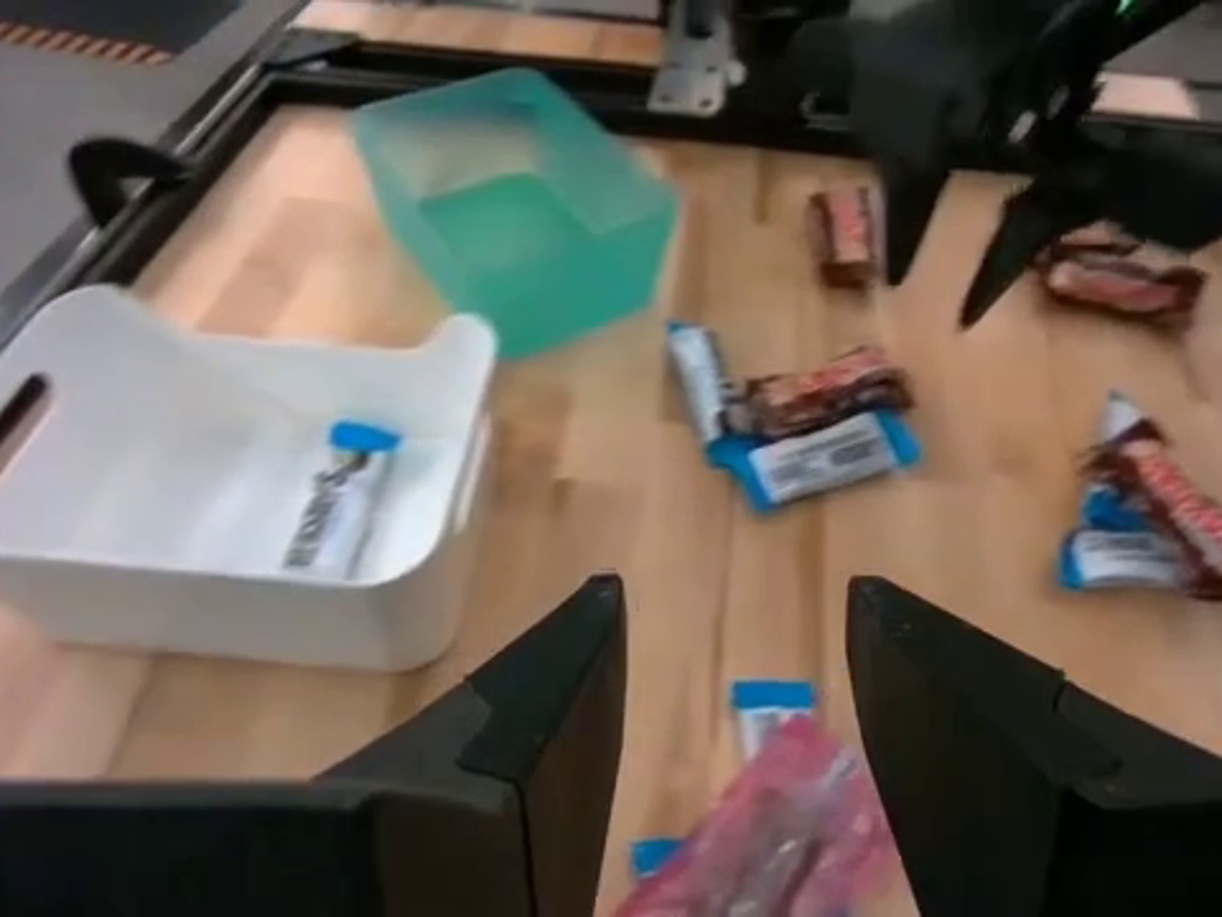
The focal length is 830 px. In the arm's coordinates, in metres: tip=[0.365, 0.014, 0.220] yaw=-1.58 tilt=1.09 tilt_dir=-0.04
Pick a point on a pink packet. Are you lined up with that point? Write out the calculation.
Pink packet: at (782, 821)
Where the gripper would land, going straight down: below the image
Gap right in the image ≈ 0.042 m
Gap up in the image ≈ 0.045 m
Image right, in the arm's axes = (cos(yaw), sin(yaw)) = (cos(-1.58), sin(-1.58)) = (-0.009, -1.000)
Image up, in the arm's axes = (-sin(yaw), cos(yaw)) = (1.000, -0.009)
Move = gap right * image right + gap up * image up = 0.042 * (-0.009, -1.000) + 0.045 * (1.000, -0.009) = (0.045, -0.042) m
Goal = tip + move = (0.365, 0.014) + (0.045, -0.042) = (0.410, -0.028) m
Length of the move = sqrt(0.045^2 + (-0.042)^2) = 0.062 m
Lined up (within 0.02 m)? 0.062 >= 0.02, so no
